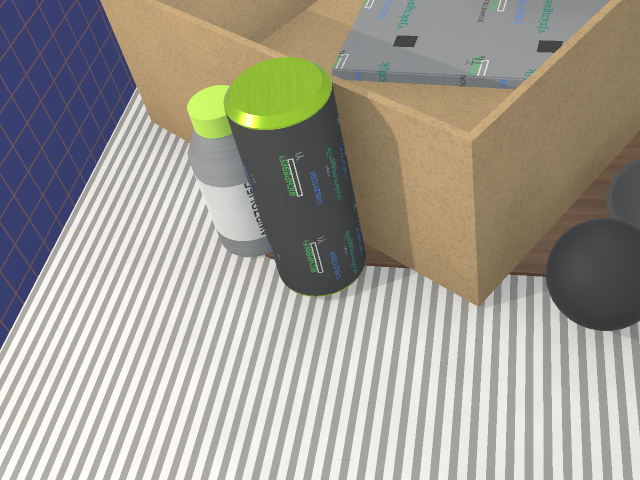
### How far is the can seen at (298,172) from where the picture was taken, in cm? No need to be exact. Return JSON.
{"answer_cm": 38}

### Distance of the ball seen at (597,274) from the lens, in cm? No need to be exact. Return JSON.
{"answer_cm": 37}

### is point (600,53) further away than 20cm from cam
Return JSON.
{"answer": true}

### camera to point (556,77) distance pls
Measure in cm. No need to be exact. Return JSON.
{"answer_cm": 38}

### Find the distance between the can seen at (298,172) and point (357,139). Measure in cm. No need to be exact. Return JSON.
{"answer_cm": 5}

